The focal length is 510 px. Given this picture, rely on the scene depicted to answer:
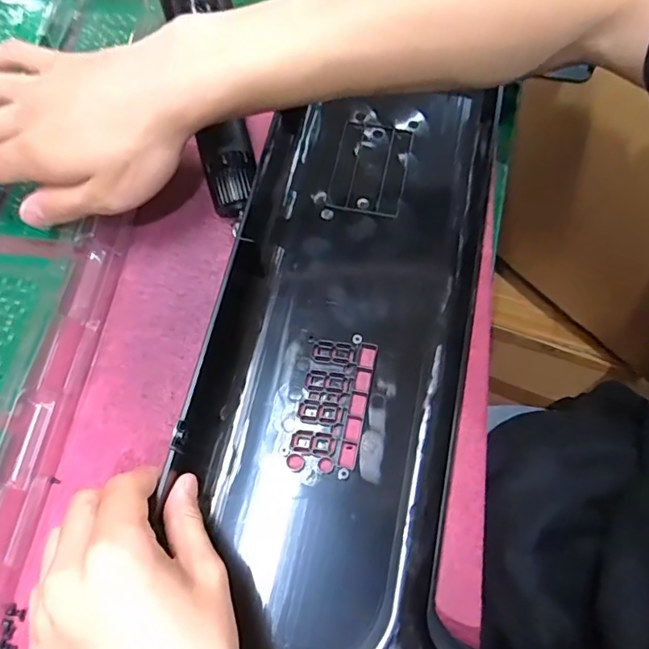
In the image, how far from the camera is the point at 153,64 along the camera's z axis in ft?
0.950

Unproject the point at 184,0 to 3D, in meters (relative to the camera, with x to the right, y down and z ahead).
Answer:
(-0.085, -0.194, 0.352)

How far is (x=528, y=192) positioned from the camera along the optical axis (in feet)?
1.821

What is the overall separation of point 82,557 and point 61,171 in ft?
0.685

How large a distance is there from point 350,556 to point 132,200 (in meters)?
0.235

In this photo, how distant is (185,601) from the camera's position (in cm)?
19.0

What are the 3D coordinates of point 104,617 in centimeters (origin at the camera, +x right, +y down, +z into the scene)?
(-8.2, 10.9, 17.8)

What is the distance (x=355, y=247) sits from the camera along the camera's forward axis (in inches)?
13.90

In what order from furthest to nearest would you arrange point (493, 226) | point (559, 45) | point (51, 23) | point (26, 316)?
point (51, 23), point (493, 226), point (26, 316), point (559, 45)

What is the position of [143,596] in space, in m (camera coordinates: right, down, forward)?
(-0.068, 0.103, 0.182)

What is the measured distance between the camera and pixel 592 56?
292mm

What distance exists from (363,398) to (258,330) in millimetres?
79

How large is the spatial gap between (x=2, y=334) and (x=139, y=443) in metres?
0.110

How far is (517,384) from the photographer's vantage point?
68.9 cm

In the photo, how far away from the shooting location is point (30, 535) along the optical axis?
271 millimetres

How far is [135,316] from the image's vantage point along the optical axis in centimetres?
33.5

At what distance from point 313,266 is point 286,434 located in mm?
115

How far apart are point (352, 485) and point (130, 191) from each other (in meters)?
0.208

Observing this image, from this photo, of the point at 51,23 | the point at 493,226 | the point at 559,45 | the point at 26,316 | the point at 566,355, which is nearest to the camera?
the point at 559,45

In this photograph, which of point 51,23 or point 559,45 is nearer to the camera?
point 559,45

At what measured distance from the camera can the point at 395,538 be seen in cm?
26.8

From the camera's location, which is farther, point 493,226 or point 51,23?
point 51,23
